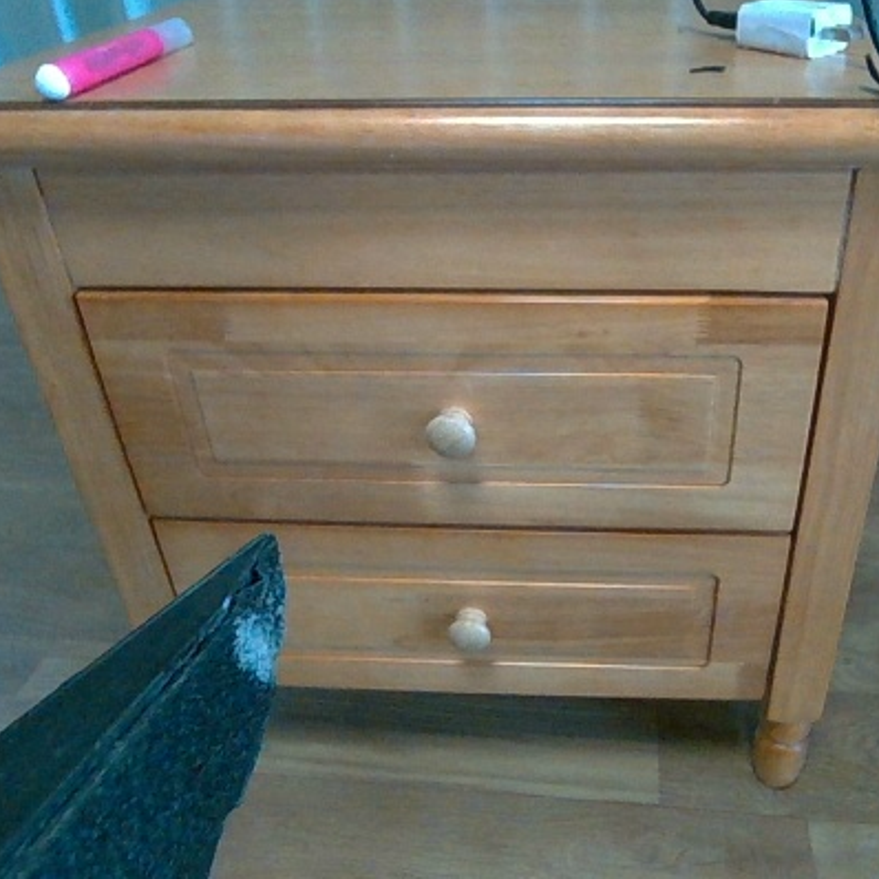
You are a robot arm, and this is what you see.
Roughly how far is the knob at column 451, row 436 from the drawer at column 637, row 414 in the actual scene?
9.6 cm.

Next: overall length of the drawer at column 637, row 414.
37.0 cm.

